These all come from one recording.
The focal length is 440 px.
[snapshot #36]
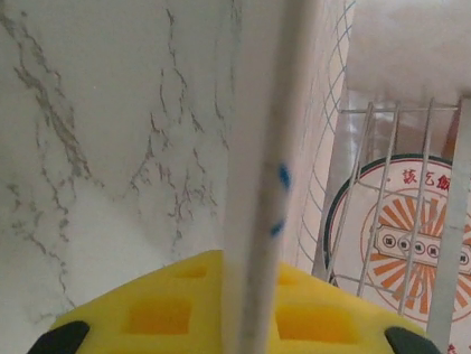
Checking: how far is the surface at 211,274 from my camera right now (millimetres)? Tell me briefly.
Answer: I'd estimate 82 millimetres.
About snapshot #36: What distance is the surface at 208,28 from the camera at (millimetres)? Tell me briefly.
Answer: Looks like 146 millimetres.
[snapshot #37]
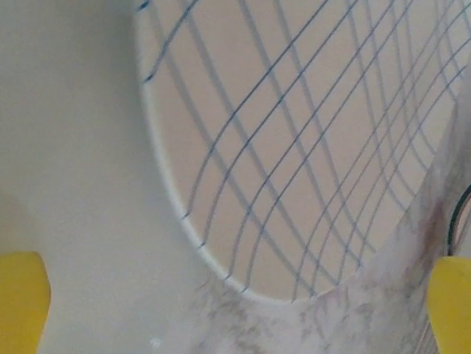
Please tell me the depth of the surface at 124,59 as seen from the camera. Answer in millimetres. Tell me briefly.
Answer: About 98 millimetres from the camera.
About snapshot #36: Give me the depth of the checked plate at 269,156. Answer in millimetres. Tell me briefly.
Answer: 49 millimetres from the camera.
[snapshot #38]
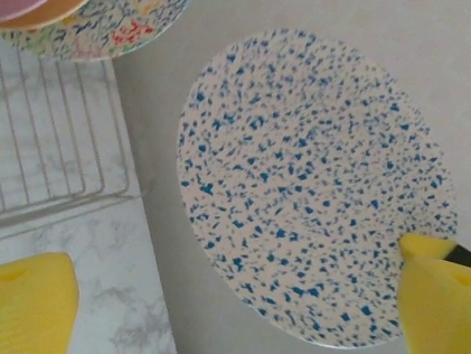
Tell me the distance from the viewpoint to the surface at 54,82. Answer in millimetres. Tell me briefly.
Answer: It's 537 millimetres away.
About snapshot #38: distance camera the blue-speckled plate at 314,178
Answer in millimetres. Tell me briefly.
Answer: The camera is 344 millimetres from the blue-speckled plate at 314,178.
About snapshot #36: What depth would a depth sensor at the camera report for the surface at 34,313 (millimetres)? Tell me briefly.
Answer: That's 101 millimetres.
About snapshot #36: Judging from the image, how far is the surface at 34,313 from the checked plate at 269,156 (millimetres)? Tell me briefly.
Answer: roughly 79 millimetres
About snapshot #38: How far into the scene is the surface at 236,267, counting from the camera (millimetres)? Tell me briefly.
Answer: I'd estimate 287 millimetres.
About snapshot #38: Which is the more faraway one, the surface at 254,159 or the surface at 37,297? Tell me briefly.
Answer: The surface at 254,159 sits farther back.
